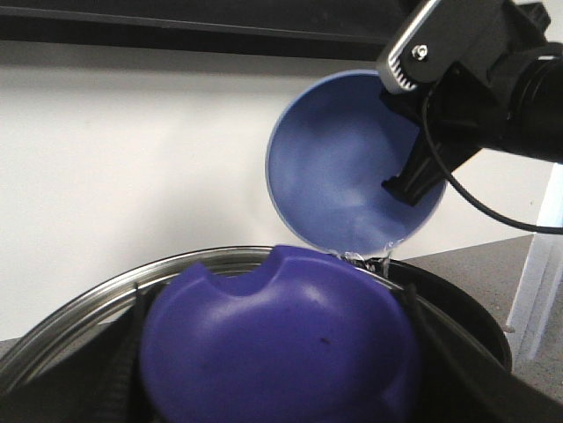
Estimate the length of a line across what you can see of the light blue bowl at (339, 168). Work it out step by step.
Physical size ≈ 13.6 cm
Edges: (294, 100), (401, 241)
Apparent size = √((401 − 294)² + (241 − 100)²) = 177 px
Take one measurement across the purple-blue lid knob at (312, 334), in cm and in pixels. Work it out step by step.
Physical size ≈ 5.4 cm
Edges: (142, 334), (413, 334)
Apparent size = 413 − 142 = 271 px
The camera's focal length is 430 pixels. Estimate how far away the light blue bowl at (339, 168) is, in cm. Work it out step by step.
Distance = focal length × physical size / apparent size = 430 × 13.6 / 177 = 33.0 cm
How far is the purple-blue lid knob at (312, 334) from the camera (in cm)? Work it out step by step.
Distance = focal length × physical size / apparent size = 430 × 5.4 / 271 = 8.6 cm
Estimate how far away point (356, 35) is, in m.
0.445
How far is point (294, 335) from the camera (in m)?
0.090
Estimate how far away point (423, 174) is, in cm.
27.9
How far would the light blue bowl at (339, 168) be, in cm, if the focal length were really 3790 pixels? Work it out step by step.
Distance = focal length × physical size / apparent size = 3790 × 13.6 / 177 = 291.2 cm
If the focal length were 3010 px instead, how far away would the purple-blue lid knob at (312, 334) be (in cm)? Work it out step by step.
Distance = focal length × physical size / apparent size = 3010 × 5.4 / 271 = 60.0 cm
